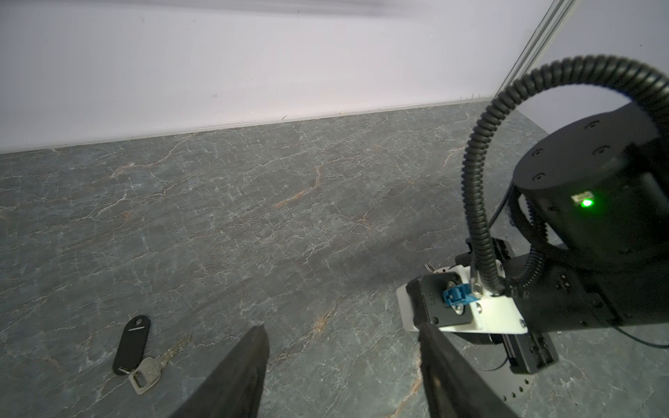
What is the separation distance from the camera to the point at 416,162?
0.453 metres

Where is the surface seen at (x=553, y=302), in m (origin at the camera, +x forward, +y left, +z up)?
(0.157, -0.144, -0.061)

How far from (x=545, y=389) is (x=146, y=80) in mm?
655

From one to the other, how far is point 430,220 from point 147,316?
1.238ft

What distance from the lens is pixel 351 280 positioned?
0.295 metres

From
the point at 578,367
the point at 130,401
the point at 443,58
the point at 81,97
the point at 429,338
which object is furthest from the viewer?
the point at 443,58

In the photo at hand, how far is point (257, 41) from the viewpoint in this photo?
1.297 feet

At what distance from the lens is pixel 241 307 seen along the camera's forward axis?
0.853ft

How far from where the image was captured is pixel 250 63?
41.4cm

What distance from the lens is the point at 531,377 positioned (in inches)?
10.04

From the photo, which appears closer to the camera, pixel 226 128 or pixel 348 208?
pixel 348 208

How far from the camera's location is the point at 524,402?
0.242 m

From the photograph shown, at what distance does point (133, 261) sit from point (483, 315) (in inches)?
14.06

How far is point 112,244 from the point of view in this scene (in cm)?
28.3

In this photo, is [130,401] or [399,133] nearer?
[130,401]

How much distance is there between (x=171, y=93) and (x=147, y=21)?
9.5 cm

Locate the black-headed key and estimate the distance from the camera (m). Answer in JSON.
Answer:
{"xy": [139, 356], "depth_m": 0.221}

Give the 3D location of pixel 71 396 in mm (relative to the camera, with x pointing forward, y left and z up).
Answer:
(201, 229, -153)
